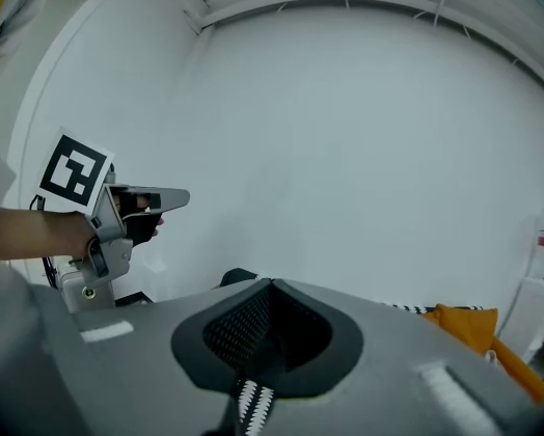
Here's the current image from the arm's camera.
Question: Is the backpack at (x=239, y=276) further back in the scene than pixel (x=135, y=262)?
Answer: No

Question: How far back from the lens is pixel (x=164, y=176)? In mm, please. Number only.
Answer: 976

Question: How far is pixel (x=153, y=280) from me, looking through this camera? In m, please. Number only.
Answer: 1.059

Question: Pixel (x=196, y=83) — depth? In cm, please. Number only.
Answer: 87.3

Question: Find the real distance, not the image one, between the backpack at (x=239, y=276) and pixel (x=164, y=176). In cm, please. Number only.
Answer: 86.3

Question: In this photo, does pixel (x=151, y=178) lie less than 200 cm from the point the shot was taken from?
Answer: Yes

